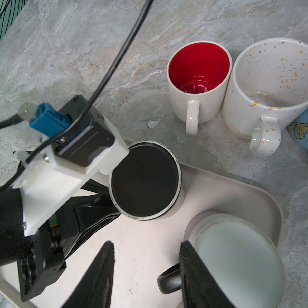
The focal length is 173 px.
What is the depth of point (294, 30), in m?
0.30
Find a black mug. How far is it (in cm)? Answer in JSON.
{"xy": [145, 181], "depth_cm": 18.1}
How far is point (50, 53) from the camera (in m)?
0.45
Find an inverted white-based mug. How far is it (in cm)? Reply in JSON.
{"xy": [239, 256], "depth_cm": 13.6}
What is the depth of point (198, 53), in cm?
25.6
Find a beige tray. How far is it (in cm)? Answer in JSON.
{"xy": [225, 187], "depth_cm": 24.8}
